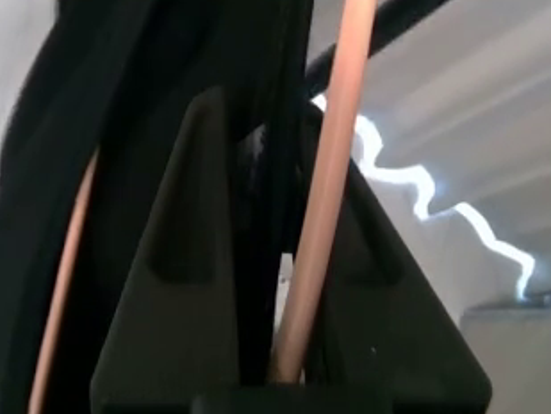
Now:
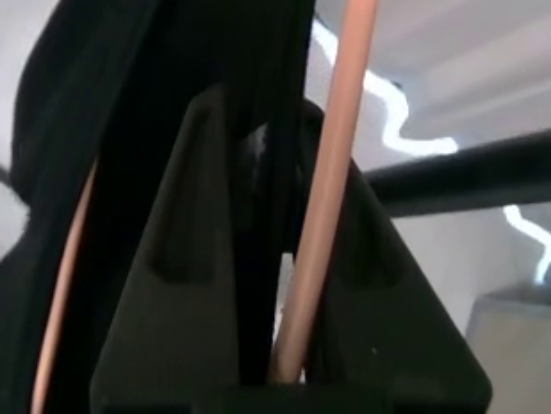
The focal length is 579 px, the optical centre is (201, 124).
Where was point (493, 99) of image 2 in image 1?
[457, 120]
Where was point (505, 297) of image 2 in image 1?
[489, 307]
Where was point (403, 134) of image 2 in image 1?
[378, 164]
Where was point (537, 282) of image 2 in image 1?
[518, 298]
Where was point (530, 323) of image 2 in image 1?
[514, 331]
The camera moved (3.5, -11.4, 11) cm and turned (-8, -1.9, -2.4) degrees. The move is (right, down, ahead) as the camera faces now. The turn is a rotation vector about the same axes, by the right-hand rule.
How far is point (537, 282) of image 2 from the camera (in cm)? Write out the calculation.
In image 1: (518, 298)
Lens distortion: small
Corrected for the turn = (518, 298) rotated by (8, 1.9, 2.4) degrees = (527, 228)
Disparity in y = 228 - 282 = -54 px
Pixels from centre = 228 - 124 = 104 px
Depth = (focal length * move down - pixels from centre * move ahead) / disparity = (579 * (-11.4) - 104 * 11) / (-54) = (-6600.6 - 1144) / (-54) = -7744.6 / (-54) = 143.4 cm
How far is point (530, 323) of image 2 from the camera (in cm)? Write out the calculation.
In image 1: (514, 331)
Lens distortion: small
Corrected for the turn = (514, 331) rotated by (8, 1.9, 2.4) degrees = (519, 259)
Disparity in y = 259 - 323 = -64 px
Pixels from centre = 259 - 124 = 135 px
Depth = (focal length * move down - pixels from centre * move ahead) / disparity = (579 * (-11.4) - 135 * 11) / (-64) = (-6600.6 - 1485) / (-64) = -8085.6 / (-64) = 126.3 cm
